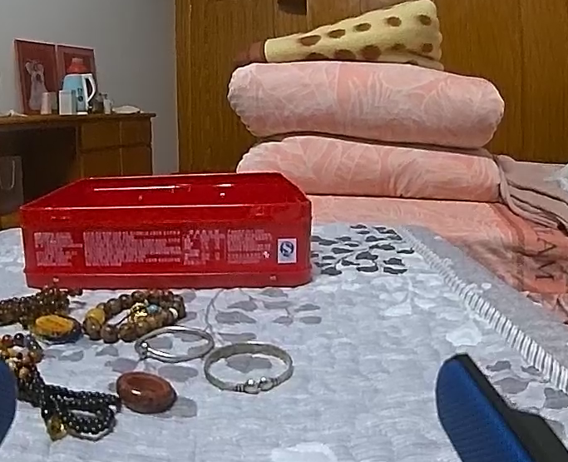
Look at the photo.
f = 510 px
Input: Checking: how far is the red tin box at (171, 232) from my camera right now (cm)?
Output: That's 39.4 cm.
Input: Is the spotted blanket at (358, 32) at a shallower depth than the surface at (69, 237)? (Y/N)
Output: N.
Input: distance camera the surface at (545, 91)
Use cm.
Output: The surface at (545, 91) sits about 311.8 cm away.
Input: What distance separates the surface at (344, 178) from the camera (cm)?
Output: Maybe 113.8 cm.
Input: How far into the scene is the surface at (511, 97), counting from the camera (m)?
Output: 3.195 m.
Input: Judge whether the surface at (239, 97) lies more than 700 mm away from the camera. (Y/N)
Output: Y.
